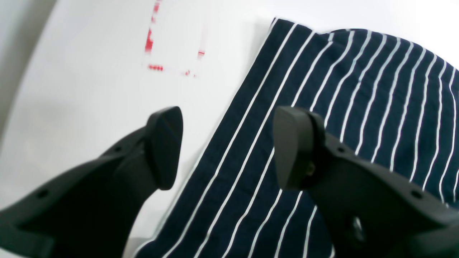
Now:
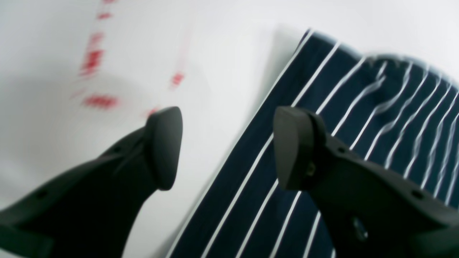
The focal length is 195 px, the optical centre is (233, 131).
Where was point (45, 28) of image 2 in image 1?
[126, 22]
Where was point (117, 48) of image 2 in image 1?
[169, 31]
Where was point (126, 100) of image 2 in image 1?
[176, 61]
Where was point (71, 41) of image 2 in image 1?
[142, 28]
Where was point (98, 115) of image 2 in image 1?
[160, 70]
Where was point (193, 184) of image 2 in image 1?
[220, 109]
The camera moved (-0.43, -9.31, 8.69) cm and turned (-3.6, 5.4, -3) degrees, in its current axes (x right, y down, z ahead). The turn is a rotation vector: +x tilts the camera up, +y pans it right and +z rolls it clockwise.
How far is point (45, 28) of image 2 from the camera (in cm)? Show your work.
In image 1: (126, 22)
Lens distortion: too large to triangulate
Depth: about 17.2 cm
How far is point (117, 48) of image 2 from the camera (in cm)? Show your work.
In image 1: (169, 31)
Lens distortion: small
Without the rotation = (169, 31) rotated by (3.6, -5.4, 3) degrees = (151, 7)
Disparity in y = 7 - 48 = -41 px
Pixels from centre = 7 - 131 = -124 px
Depth = (focal length * move down - pixels from centre * move ahead) / disparity = (195 * (-9.31) - (-124) * 8.69) / (-41) = (-1815.45 - (-1077.56)) / (-41) = -737.89 / (-41) = 18.0 cm
